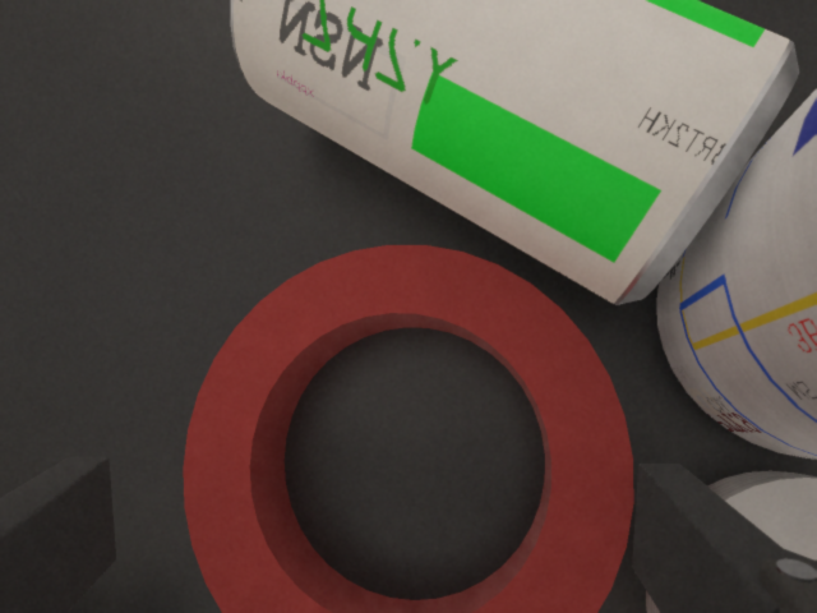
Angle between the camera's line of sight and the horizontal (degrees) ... 75°
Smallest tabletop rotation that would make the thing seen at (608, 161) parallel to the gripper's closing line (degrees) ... 34°
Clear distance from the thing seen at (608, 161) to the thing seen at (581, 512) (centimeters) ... 0.6 centimeters
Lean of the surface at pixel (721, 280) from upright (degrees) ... 0°
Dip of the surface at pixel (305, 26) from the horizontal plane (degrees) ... 41°
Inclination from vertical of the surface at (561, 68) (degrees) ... 79°
